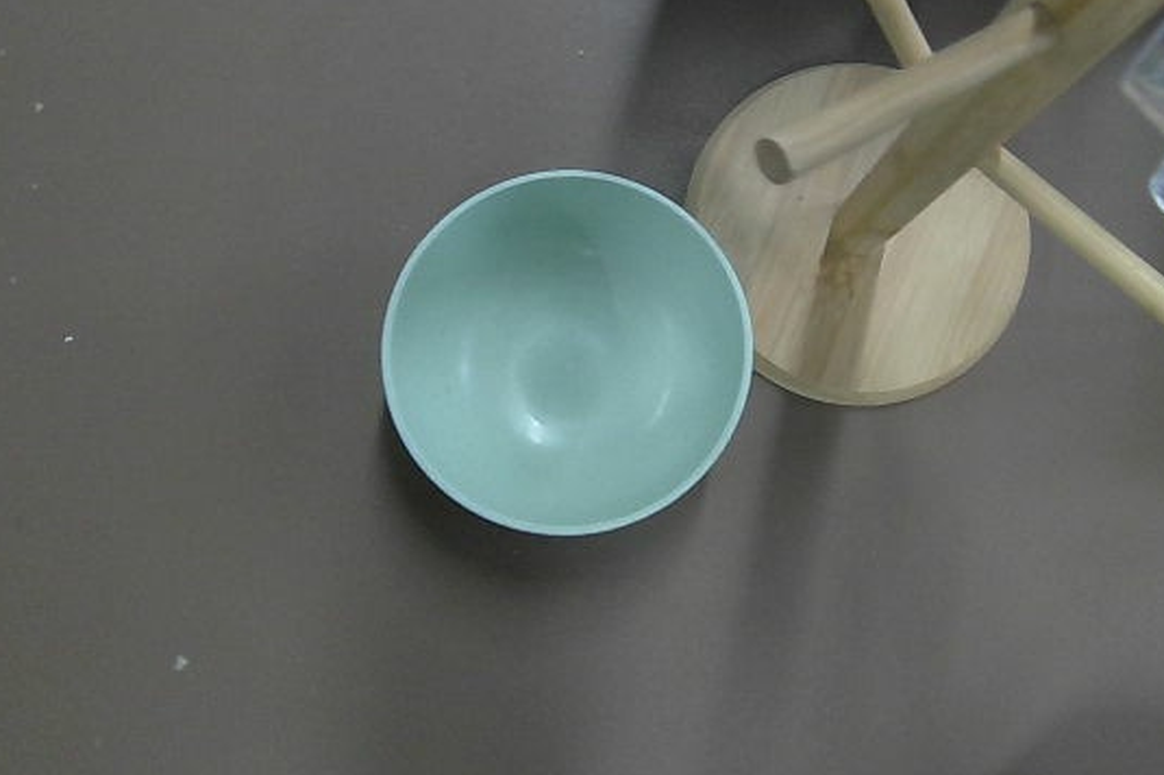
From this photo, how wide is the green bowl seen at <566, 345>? 5.2 inches
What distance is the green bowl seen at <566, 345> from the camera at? 16.3 inches
